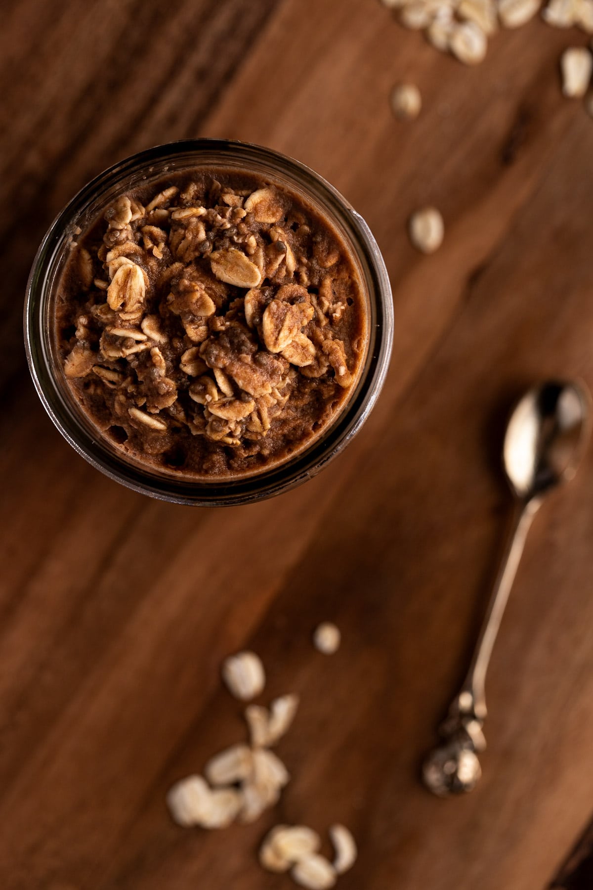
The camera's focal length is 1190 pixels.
is the chocolate oatmeal closer than 0.1 meters to the camera
Return a boolean. -> false
The glass jar nearer to the lens than the ornate spoon handle? Return a boolean. -> true
what is distance between the glass jar located at column 53, row 366 and the ornate spoon handle located at column 470, row 696
Use m. Round it. -> roughly 0.15 meters
Work out how far pixel column 574, row 417 is from the chocolate oatmeal located at column 211, row 323. Use m. Round it. -> roughly 0.12 meters
